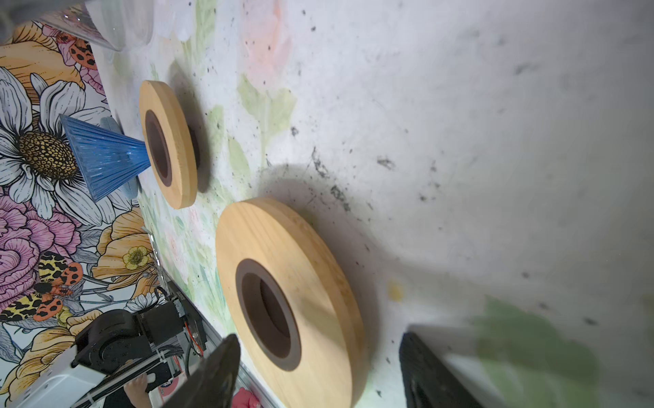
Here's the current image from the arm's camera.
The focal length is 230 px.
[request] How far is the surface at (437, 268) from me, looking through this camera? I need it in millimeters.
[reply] 79
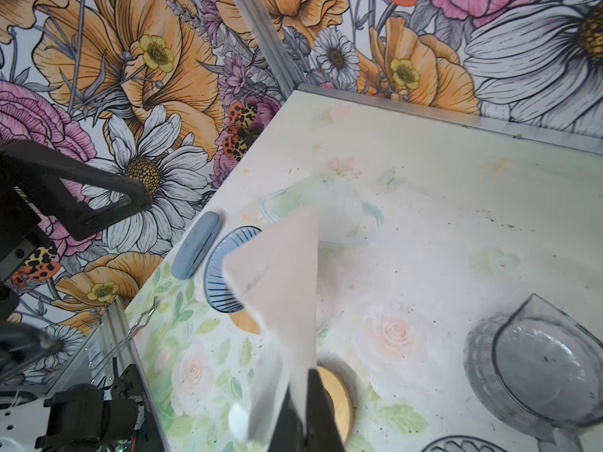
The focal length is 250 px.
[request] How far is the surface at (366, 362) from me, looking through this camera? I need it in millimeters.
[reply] 336
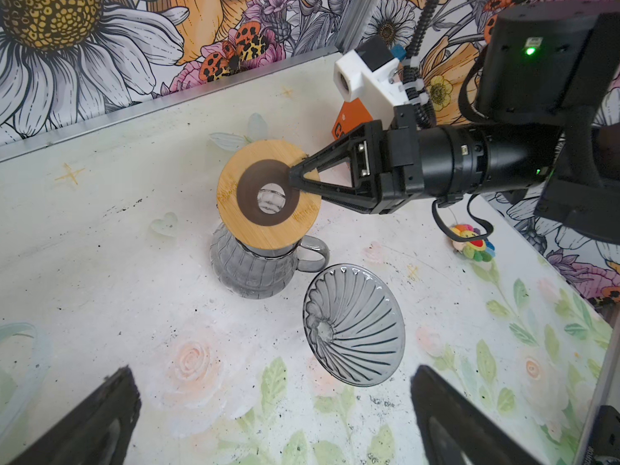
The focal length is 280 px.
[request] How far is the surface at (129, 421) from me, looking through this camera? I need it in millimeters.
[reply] 84
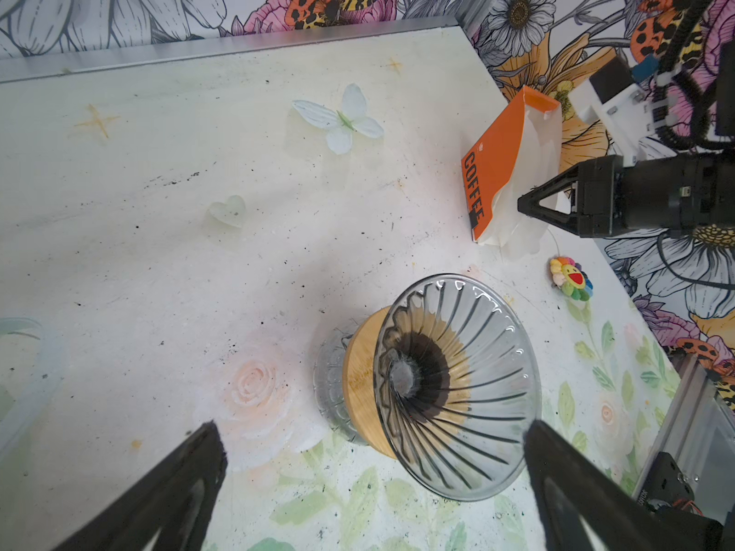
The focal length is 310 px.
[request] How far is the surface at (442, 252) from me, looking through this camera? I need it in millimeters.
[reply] 400
